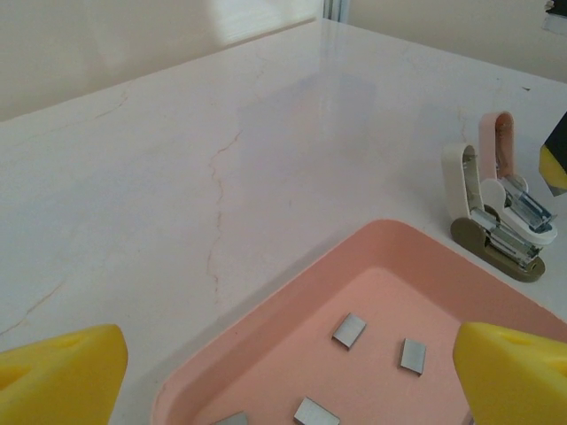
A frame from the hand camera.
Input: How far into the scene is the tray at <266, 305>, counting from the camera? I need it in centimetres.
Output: 18.4 cm
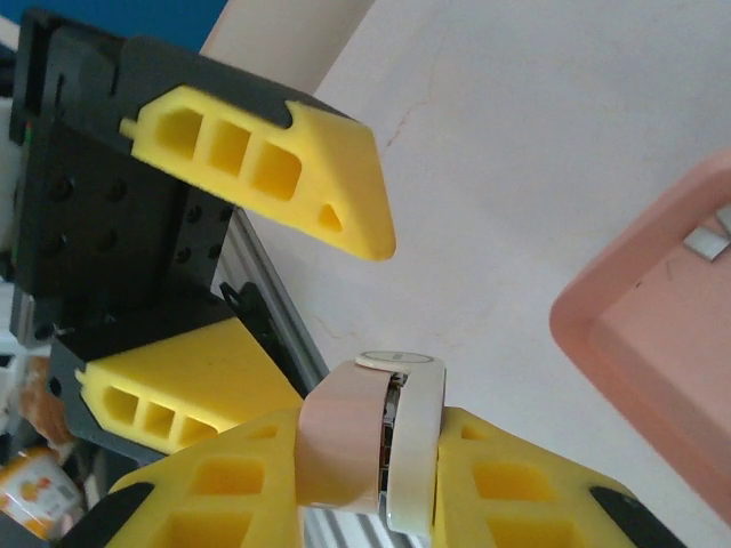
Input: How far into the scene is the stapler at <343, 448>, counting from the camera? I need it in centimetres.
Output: 7.6 cm
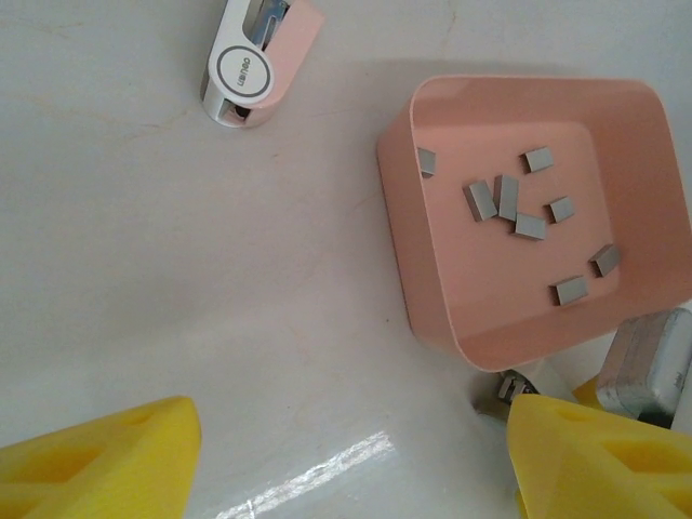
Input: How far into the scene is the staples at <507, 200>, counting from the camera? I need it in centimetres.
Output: 24.0 cm
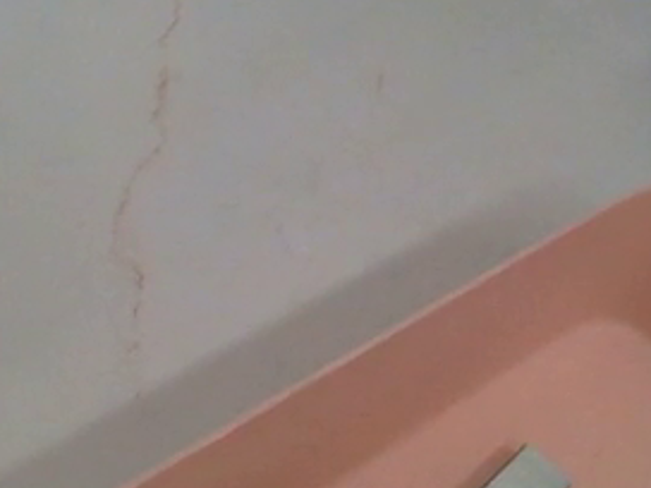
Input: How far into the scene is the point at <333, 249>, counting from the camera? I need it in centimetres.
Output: 23.2 cm
